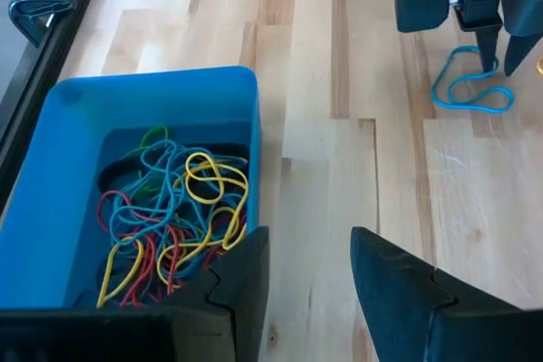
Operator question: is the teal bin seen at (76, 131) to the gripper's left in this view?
yes
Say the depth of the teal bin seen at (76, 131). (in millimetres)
307 mm
